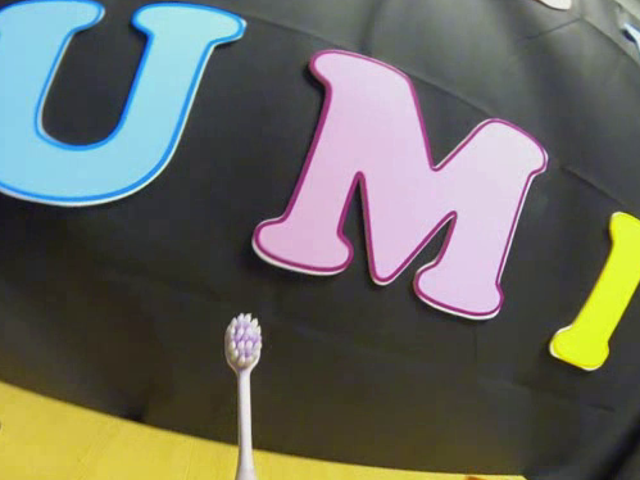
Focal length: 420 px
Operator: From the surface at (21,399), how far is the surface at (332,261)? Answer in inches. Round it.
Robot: 19
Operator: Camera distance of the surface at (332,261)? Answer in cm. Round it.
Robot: 49
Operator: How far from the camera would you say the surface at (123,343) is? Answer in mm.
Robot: 463
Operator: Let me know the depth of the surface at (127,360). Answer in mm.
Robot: 468
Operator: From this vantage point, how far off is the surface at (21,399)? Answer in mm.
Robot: 425
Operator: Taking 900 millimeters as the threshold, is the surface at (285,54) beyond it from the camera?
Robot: nope
